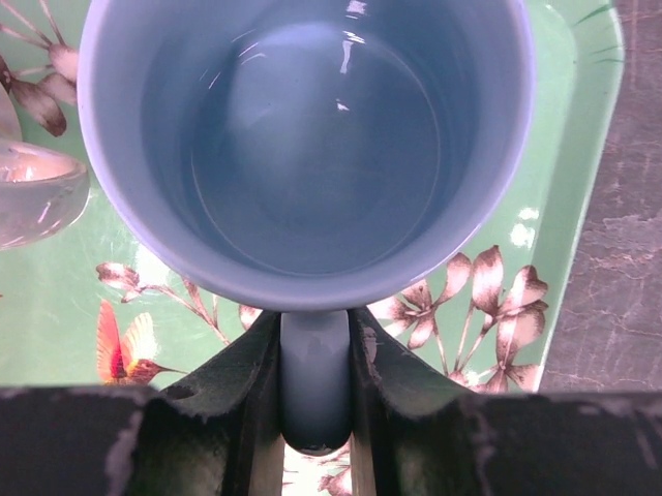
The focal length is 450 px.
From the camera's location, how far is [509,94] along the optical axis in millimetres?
91

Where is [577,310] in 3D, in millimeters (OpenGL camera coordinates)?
(135, -34, -246)

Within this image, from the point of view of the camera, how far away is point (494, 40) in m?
0.092

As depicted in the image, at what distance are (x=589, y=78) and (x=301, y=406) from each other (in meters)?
0.202

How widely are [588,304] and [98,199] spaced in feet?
0.836

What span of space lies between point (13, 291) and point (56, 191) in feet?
0.348

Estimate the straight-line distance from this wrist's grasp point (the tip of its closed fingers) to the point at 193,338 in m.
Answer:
0.095

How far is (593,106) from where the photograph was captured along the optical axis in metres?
0.208

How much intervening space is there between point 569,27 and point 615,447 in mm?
227

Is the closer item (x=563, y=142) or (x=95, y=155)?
(x=95, y=155)

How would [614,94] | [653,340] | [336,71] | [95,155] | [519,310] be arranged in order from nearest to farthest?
1. [95,155]
2. [336,71]
3. [614,94]
4. [519,310]
5. [653,340]

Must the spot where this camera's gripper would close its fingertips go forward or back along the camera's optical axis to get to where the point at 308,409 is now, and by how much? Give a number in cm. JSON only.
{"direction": "back", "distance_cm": 4.7}

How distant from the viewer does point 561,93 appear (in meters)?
0.214

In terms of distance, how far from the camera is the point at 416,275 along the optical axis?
89 millimetres

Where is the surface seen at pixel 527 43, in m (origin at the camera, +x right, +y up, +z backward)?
(0.038, 0.040, -0.087)

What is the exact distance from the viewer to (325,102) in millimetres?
140

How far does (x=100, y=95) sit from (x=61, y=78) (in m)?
0.126

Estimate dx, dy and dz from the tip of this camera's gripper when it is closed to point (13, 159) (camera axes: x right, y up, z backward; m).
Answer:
(-0.109, 0.051, -0.008)

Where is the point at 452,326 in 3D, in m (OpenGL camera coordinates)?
(0.063, -0.041, -0.233)

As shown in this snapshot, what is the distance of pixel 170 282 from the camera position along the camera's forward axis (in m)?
0.209

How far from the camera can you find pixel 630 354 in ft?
0.841

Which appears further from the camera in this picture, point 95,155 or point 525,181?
point 525,181

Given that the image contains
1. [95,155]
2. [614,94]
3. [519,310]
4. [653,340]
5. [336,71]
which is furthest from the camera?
[653,340]

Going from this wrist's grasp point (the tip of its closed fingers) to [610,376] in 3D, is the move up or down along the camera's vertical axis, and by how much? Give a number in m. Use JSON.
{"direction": "down", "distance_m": 0.055}

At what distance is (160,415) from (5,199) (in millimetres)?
98

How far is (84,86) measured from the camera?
0.280ft

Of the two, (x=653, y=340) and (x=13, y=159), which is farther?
(x=653, y=340)
